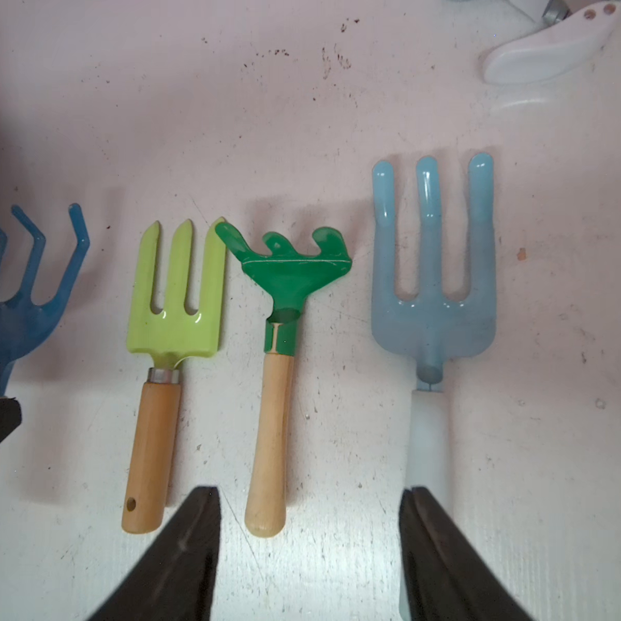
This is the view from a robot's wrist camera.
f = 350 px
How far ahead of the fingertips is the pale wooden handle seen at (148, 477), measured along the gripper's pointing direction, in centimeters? 7.9 cm
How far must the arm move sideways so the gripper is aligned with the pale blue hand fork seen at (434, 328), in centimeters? Right 6.1 cm
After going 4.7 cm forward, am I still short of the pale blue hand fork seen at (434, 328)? Yep
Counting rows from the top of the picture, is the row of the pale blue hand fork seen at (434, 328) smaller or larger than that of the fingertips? Smaller
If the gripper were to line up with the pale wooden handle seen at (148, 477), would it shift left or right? Left
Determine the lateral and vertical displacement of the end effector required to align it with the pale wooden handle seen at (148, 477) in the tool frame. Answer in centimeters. Left 10.1 cm, down 8.5 cm
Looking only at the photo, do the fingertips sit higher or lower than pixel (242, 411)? Lower
